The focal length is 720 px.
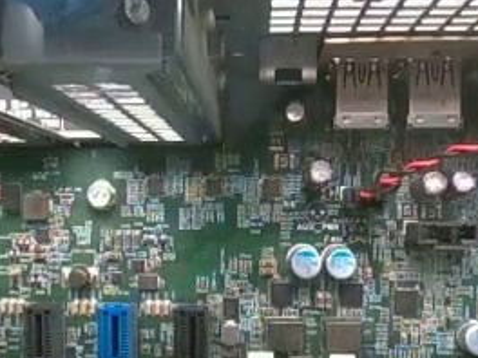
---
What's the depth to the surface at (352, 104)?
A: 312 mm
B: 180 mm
B
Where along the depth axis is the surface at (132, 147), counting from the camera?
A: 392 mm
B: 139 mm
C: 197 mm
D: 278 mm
C
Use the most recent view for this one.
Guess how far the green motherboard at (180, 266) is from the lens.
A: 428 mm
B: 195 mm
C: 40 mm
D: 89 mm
B
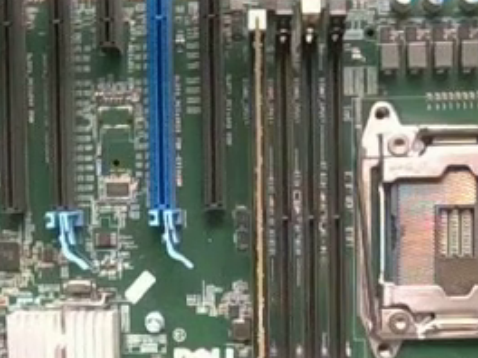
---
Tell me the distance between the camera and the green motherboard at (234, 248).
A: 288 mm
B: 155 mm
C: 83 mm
A
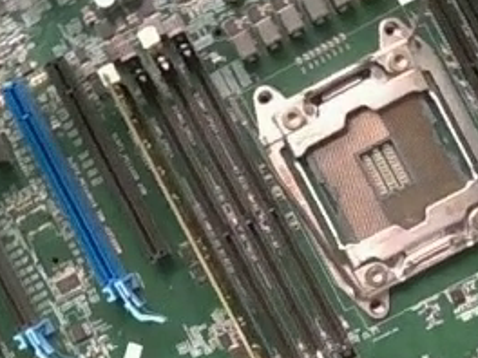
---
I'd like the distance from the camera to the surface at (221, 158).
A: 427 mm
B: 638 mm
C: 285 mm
C
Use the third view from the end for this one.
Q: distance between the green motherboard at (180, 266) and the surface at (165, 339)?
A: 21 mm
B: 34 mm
A
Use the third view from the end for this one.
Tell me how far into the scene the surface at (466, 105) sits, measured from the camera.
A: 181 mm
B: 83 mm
A
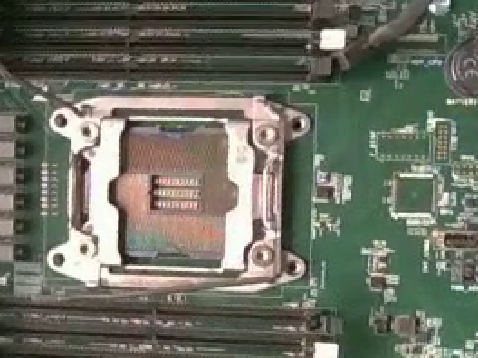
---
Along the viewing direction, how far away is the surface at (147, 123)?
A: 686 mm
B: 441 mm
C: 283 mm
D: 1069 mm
C
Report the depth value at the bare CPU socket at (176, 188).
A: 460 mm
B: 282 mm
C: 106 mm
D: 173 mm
B
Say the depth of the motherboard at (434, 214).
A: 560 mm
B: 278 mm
B
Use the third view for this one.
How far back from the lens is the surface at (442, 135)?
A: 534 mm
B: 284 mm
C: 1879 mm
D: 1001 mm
B
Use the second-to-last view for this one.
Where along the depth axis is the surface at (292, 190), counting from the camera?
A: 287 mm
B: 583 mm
A
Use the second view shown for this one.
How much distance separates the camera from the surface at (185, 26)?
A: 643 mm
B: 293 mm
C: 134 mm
B
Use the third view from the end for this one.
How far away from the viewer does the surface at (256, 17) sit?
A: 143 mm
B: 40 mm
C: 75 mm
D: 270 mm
D
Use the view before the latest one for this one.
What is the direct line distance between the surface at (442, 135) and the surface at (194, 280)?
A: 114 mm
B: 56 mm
A
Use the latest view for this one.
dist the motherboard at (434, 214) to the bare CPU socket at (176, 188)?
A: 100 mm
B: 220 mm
A
